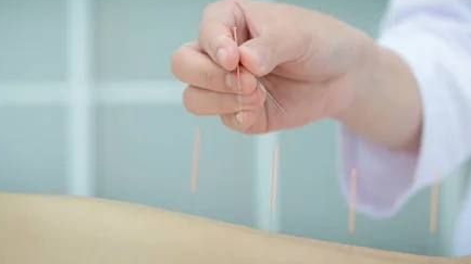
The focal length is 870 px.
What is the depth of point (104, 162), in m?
0.462
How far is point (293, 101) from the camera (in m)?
0.373
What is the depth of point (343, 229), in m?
0.450
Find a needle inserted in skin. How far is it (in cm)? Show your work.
Pixel: (273, 186)
Edges: (270, 231), (275, 147)
Apparent size = sqrt((275 - 270)^2 + (231 - 147)^2) = 84 px
Real size ≈ 4.5 cm
Distance from the camera = focal length * real size / apparent size = 870 * 4.5 / 84 = 46.6 cm
